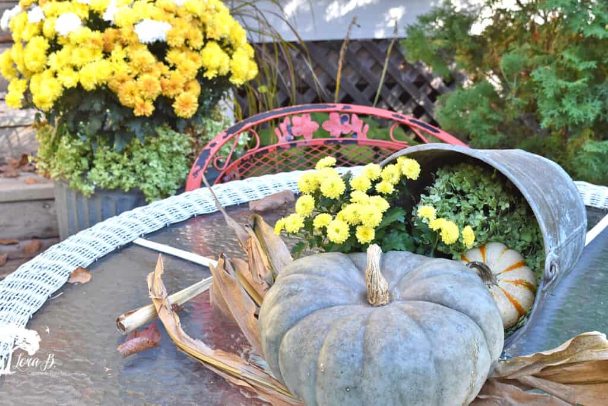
### Is the galvanized metal bucket at [539, 197] located more distant from the camera compared to the red metal chair?
no

### In this picture, how far from the camera is the mum blossom cluster at [344, 203]? Round it.
about 108 cm

### Checking: how far is the white pumpkin with orange stripes at [504, 279] from my camera right now? Round it.
about 110 cm

### Estimate depth: the point at [117, 123]. Round it.
about 176 cm

### Between the point at [89, 197] and the point at [577, 283], which is nearer the lens?
the point at [577, 283]

### What's the distance to the point at [529, 276] from the camera position? Round it.
about 109 cm

